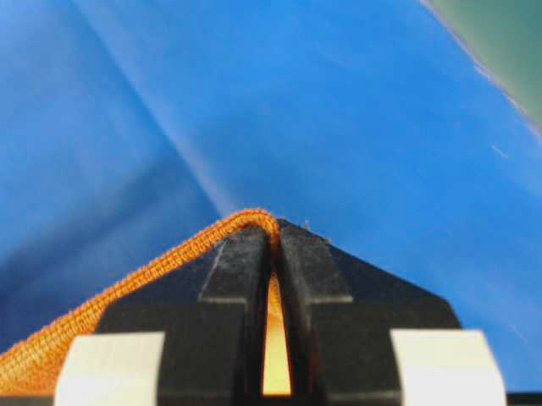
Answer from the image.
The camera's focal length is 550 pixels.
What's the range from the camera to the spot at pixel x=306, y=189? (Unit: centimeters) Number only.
28.5
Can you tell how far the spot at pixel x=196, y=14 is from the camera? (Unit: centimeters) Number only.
31.2
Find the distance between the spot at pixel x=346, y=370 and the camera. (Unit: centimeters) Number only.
7.6
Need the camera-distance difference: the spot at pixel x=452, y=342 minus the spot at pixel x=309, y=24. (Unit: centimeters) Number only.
-23.7
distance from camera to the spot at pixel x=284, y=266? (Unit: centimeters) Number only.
12.6
